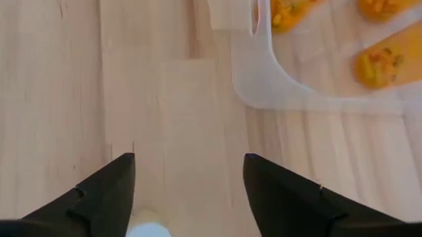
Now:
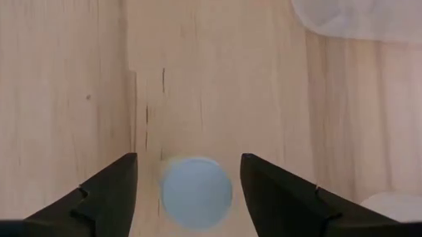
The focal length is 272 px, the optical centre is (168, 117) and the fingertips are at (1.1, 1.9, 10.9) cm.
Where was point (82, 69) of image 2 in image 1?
[69, 144]
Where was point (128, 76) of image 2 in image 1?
[105, 148]
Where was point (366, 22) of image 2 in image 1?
[293, 97]
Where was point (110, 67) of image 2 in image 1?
[91, 142]
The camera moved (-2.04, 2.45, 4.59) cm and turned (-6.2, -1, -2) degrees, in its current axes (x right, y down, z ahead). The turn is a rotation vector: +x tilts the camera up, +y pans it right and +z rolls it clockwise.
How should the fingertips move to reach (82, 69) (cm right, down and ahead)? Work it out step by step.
In image 1: (69, 144)
Lens distortion: small
Corrected for the turn = (69, 144) rotated by (6.2, 1, 2) degrees = (74, 111)
Parallax in y = 111 − 69 = 42 px
Pixels from centre = 111 − 117 = -6 px
Depth = (focal length × move down − pixels from centre × move ahead) ÷ parallax = (272 × 2.45 − (-6) × 4.59) ÷ 42 = (666.4 − (-27.54)) ÷ 42 = 693.94 ÷ 42 = 16.5 cm
Right of the camera = (x − centre x) × depth ÷ focal length = (82 − 168) × 16.5 ÷ 272 = -5.2 cm
Down from the camera = (y − centre y) × depth ÷ focal length = (69 − 117) × 16.5 ÷ 272 = -2.9 cm
From the fingertips = (right, down, depth) − fingertips = (-5.2, -2.9, 16.5) − (1.1, 1.9, 10.9) = (-6.3, -4.8, 5.6) cm
Between the fingers? no
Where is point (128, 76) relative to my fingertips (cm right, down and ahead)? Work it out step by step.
In image 1: (105, 148)
Lens distortion: small
Corrected for the turn = (105, 148) rotated by (6.2, 1, 2) degrees = (110, 116)
Parallax in y = 116 − 76 = 40 px
Pixels from centre = 116 − 117 = -1 px
Depth = (focal length × move down − pixels from centre × move ahead) ÷ parallax = (272 × 2.45 − (-1) × 4.59) ÷ 40 = (666.4 − (-4.59)) ÷ 40 = 670.99 ÷ 40 = 16.8 cm
Right of the camera = (x − centre x) × depth ÷ focal length = (128 − 168) × 16.8 ÷ 272 = -2.5 cm
Down from the camera = (y − centre y) × depth ÷ focal length = (76 − 117) × 16.8 ÷ 272 = -2.5 cm
From the fingertips = (right, down, depth) − fingertips = (-2.5, -2.5, 16.8) − (1.1, 1.9, 10.9) = (-3.6, -4.4, 5.9) cm
Between the fingers? no
